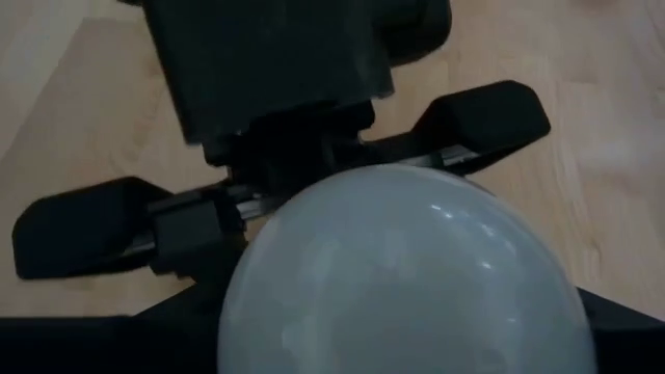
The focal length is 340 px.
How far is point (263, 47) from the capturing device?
0.220ft

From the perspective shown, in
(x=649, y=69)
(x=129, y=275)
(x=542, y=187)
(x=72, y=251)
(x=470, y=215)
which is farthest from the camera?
(x=649, y=69)

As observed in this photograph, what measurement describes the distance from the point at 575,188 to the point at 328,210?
23.9cm

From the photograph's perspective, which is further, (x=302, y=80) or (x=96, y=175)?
(x=96, y=175)

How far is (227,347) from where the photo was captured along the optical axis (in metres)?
0.062

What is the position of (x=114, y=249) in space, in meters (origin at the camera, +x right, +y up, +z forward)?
(-0.068, -0.019, 0.103)

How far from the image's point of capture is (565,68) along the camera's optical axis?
284mm

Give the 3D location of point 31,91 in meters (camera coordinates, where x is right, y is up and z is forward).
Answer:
(-0.224, 0.071, 0.247)

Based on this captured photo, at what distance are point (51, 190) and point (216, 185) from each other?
0.168 m

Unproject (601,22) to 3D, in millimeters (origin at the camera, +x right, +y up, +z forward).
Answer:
(248, 155, 312)

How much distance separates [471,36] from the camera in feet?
0.964

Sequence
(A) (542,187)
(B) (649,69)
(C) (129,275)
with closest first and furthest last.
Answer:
(C) (129,275), (A) (542,187), (B) (649,69)

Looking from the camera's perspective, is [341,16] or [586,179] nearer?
[341,16]

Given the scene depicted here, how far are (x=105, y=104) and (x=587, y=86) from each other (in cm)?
37.7

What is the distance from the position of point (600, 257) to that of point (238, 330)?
23.9 cm

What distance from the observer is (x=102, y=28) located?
27.8 cm

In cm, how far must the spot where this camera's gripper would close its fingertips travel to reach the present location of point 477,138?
5.5

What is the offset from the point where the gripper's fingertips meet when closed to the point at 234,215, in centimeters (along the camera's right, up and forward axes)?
(-4.5, 0.9, 0.7)

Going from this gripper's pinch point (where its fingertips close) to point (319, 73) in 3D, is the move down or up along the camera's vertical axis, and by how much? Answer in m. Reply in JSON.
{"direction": "up", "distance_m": 0.042}

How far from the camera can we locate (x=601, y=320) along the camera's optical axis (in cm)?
5.7

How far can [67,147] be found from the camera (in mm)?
228

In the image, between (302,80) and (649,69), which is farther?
(649,69)

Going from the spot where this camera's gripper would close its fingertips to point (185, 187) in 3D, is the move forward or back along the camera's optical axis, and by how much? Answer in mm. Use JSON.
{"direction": "forward", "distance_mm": 108}

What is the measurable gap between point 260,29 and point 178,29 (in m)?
0.016

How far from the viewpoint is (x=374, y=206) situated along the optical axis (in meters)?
0.062

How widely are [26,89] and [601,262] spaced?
414mm

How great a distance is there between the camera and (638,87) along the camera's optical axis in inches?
10.93
